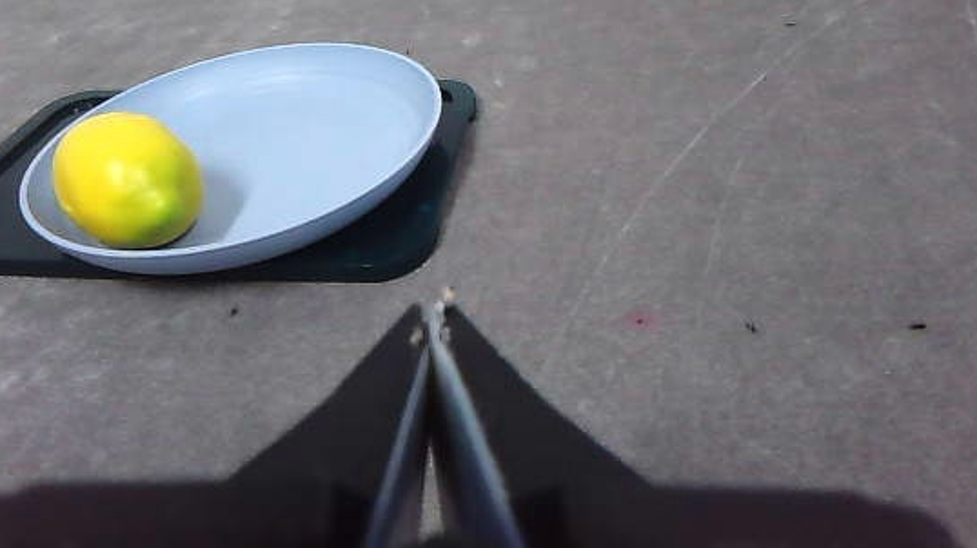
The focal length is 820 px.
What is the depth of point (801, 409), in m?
0.256
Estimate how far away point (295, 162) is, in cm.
40.5
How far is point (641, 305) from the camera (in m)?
0.304
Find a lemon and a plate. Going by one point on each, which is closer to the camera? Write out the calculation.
Lemon: pixel (129, 184), depth ≈ 32.8 cm
Plate: pixel (302, 133), depth ≈ 42.7 cm
Compare the depths: 32.8 < 42.7
Answer: lemon
